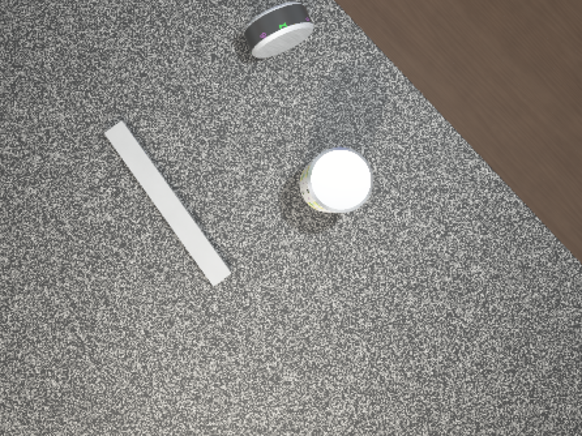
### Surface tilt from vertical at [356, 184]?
roughly 90 deg

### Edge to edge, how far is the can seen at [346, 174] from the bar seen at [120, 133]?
roughly 5.2 inches

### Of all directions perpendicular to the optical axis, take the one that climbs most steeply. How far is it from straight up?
roughly 86 deg

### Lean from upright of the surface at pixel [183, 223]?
roughly 89 deg

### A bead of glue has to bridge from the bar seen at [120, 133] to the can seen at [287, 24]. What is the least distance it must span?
roughly 7.4 inches

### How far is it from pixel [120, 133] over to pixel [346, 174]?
roughly 11.8 inches

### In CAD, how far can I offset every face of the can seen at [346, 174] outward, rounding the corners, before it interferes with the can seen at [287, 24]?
roughly 5.8 inches

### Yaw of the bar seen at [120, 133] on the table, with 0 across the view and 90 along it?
roughly 54 deg

